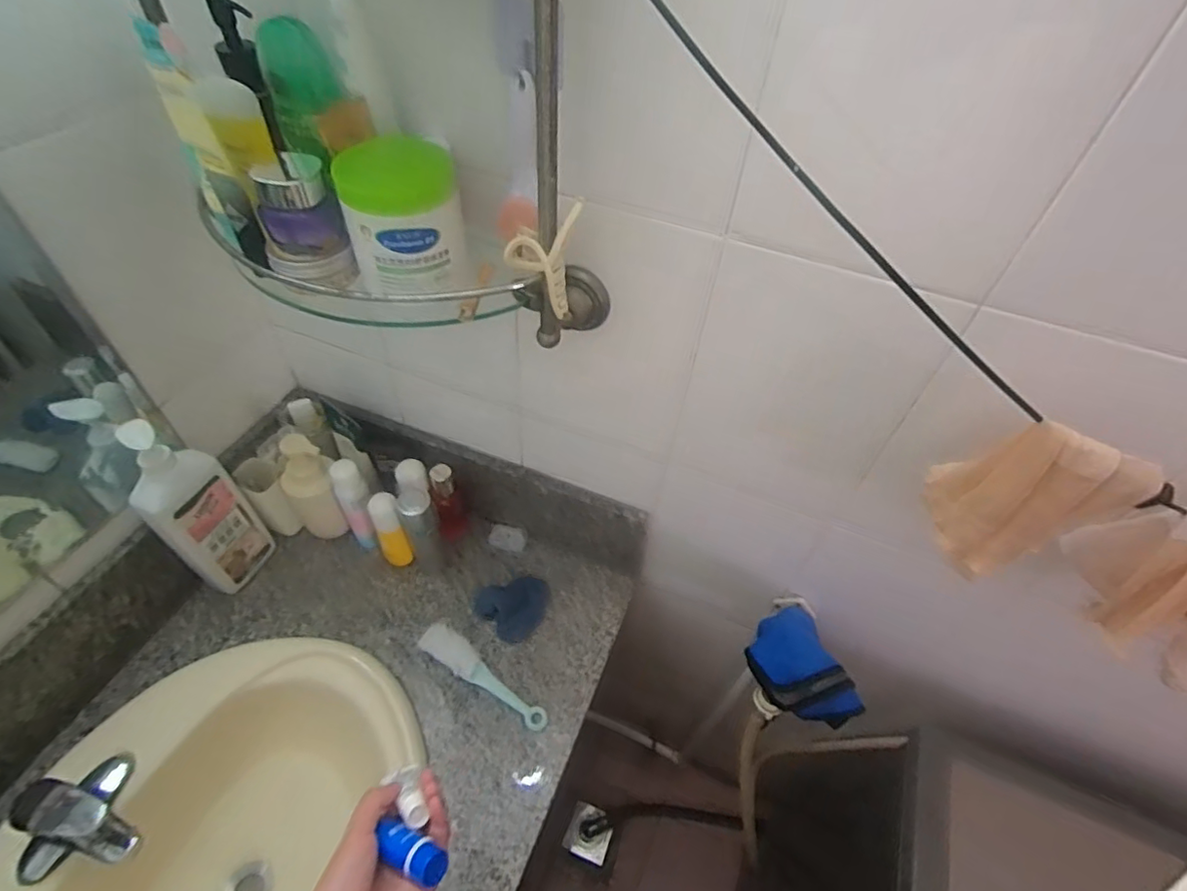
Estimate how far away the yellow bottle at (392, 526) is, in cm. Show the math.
Opposite edges: (376, 493), (402, 567)
Real size across the line of sight ≈ 11.3 cm
Size in the image = sqrt((402 - 376)^2 + (567 - 493)^2) = 78 px
Focal length ≈ 570 px
Distance from the camera = focal length * real size / size in the image = 570 * 11.3 / 78 = 82.6 cm
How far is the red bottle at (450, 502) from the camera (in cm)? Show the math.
Opposite edges: (438, 463), (459, 538)
Real size across the line of sight ≈ 11.5 cm
Size in the image = sqrt((459 - 438)^2 + (538 - 463)^2) = 78 px
Distance from the camera = focal length * real size / size in the image = 570 * 11.5 / 78 = 84.0 cm
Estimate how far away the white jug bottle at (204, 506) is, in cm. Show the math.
Opposite edges: (116, 427), (259, 569)
Real size across the line of sight ≈ 26.3 cm
Size in the image = sqrt((259 - 116)^2 + (569 - 427)^2) = 202 px
Distance from the camera = focal length * real size / size in the image = 570 * 26.3 / 202 = 74.2 cm
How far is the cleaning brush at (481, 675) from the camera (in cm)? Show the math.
Opposite edges: (426, 631), (547, 724)
Real size across the line of sight ≈ 20.4 cm
Size in the image = sqrt((547 - 426)^2 + (724 - 631)^2) = 153 px
Distance from the camera = focal length * real size / size in the image = 570 * 20.4 / 153 = 76.0 cm
